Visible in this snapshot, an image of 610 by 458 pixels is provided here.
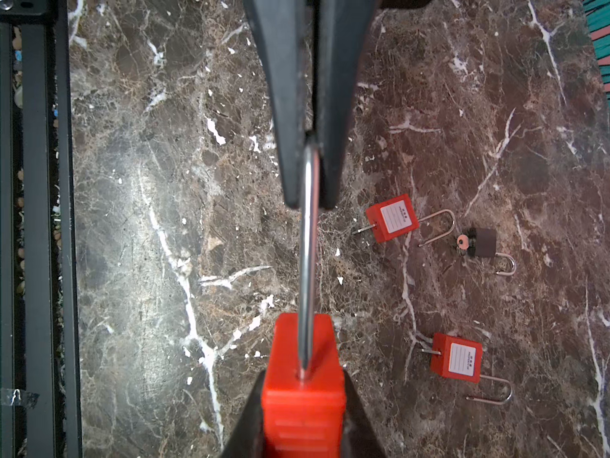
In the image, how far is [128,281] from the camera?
243 mm

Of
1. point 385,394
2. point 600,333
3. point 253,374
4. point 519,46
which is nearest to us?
point 253,374

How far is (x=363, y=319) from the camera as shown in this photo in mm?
282

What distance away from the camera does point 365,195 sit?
30.3cm

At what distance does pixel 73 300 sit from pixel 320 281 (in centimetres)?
23.6

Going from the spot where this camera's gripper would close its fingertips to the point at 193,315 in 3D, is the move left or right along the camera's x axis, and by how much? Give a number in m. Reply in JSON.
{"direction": "left", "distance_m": 0.107}

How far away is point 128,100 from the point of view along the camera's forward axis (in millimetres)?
268

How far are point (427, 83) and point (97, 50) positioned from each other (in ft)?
1.257

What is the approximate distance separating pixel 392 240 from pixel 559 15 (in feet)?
1.415

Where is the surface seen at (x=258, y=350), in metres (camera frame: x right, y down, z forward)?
(-0.047, 0.115, 0.256)

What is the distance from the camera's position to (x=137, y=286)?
0.244m

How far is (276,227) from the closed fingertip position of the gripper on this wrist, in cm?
19.4

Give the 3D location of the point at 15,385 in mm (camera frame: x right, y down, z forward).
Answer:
(-251, 127, 214)

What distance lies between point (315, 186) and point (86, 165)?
11.51 inches

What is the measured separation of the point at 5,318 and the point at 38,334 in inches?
1.16

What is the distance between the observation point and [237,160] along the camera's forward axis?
0.919 ft

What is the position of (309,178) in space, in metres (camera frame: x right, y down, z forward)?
(0.001, -0.011, 0.062)

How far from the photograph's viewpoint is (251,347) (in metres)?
0.255

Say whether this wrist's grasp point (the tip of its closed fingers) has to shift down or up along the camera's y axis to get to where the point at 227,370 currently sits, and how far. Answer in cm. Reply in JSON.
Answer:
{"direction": "down", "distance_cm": 7.7}

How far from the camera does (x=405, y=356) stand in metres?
0.284

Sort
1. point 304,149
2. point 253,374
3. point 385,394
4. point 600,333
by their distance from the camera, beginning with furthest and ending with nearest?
point 600,333, point 385,394, point 253,374, point 304,149

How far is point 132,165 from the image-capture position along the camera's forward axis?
25.9cm

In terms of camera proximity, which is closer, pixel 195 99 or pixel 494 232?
pixel 195 99

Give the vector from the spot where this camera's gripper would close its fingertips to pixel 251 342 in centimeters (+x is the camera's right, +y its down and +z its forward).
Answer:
(-5.1, 5.4, 16.3)

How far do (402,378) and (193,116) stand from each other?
0.348 m

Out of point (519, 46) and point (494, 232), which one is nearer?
point (494, 232)

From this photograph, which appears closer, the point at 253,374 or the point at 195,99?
the point at 253,374
